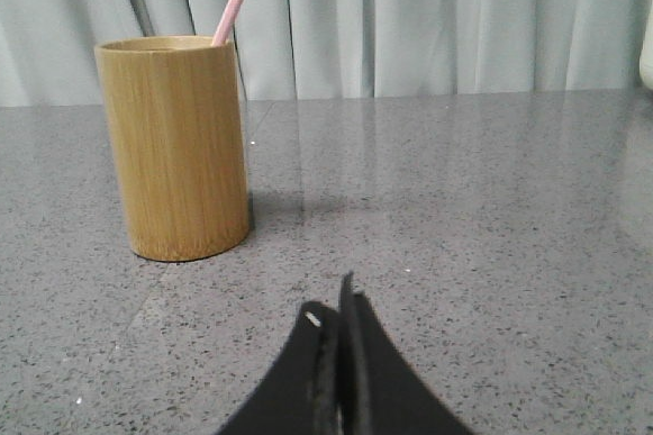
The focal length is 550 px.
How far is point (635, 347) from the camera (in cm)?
25.5
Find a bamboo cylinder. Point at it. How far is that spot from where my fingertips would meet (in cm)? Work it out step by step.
Where the fingertips would meet: pixel (339, 341), depth: about 11.7 cm
Bamboo cylinder: pixel (168, 84), depth: about 31.0 cm
Forward = object depth - fingertip depth = 31.0 - 11.7 = 19.3 cm
Right of the fingertips: about -9.1 cm
Down from the fingertips: about -9.0 cm
Distance = sqrt(forward^2 + right^2 + down^2) = sqrt(19.3^2 + (-9.1)^2 + (-9.0)^2) = 23.2 cm
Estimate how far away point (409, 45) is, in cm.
73.4
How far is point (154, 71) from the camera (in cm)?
30.6
